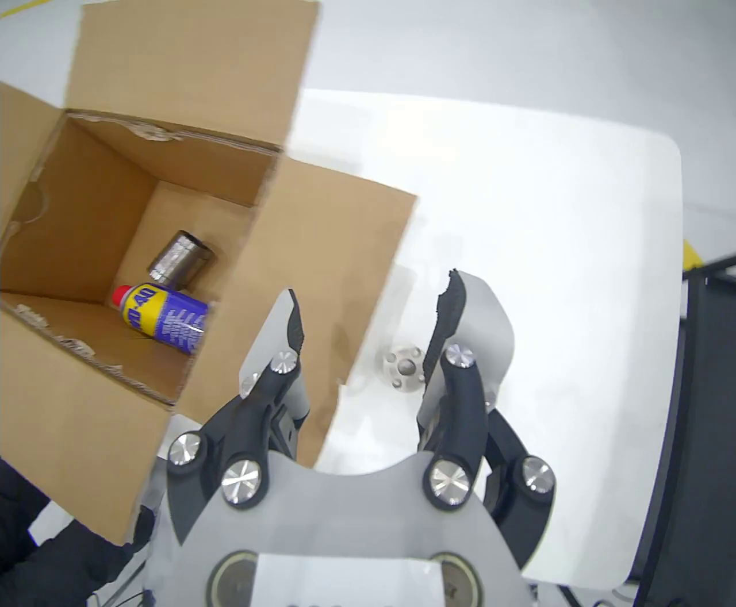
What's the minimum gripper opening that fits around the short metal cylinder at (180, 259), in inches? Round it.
2 in.

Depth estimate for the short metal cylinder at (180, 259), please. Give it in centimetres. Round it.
36 cm.

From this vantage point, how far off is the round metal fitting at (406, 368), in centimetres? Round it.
33 cm.

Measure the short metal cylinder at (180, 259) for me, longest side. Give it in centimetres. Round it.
8 cm.

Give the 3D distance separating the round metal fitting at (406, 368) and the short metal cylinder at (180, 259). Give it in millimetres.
324 mm.

